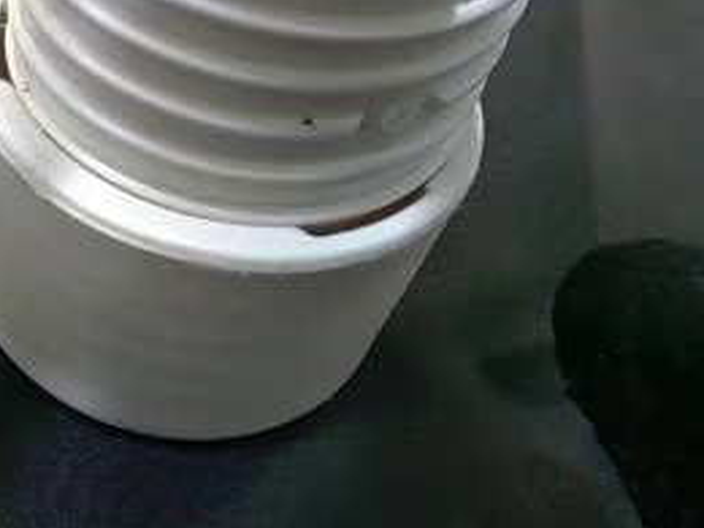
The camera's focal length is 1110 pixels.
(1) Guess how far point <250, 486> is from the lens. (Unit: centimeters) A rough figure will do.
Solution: Around 13 cm
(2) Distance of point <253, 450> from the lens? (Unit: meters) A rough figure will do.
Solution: Around 0.13 m
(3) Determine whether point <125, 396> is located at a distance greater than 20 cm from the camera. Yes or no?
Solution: No
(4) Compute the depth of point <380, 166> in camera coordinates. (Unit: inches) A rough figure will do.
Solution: Around 4 in
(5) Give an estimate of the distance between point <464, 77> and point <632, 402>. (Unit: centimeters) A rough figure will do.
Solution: Around 3 cm
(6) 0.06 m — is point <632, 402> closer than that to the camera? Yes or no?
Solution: No
